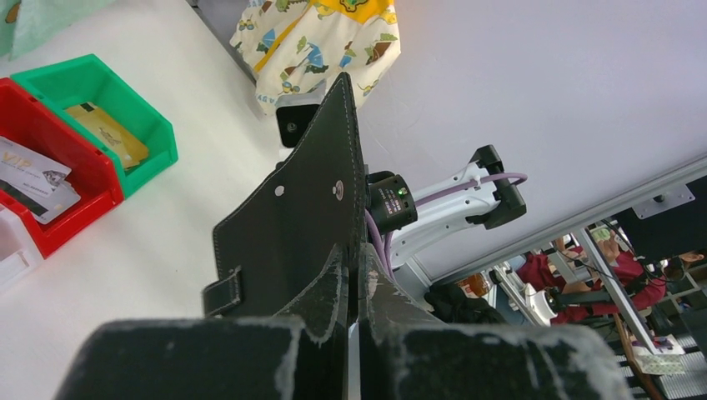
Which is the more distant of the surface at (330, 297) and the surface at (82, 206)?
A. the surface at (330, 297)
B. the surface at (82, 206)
B
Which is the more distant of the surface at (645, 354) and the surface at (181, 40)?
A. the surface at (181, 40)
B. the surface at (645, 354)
B
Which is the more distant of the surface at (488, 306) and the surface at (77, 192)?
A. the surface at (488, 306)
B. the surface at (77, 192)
A
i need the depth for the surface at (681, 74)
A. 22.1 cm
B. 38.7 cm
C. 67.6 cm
C
